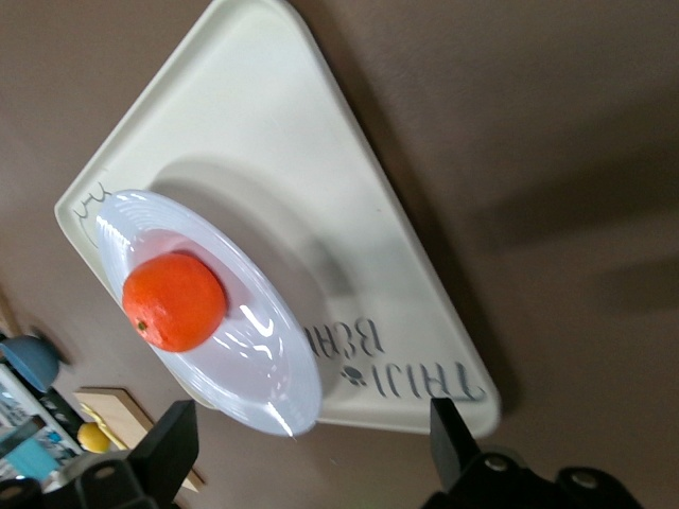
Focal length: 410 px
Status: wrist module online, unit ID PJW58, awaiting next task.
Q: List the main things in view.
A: Orange, white bowl, white tray, wooden board, blue object, yellow object, black gripper
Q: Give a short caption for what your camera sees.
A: Orange in a white bowl on a tray
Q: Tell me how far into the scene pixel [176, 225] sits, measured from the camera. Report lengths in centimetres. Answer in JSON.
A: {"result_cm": 25.6}
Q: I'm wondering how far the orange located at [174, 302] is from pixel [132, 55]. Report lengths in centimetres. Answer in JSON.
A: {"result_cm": 15.5}
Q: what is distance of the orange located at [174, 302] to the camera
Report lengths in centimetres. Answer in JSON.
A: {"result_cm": 26.9}
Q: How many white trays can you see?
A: There is one white tray.
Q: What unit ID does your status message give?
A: PJW58
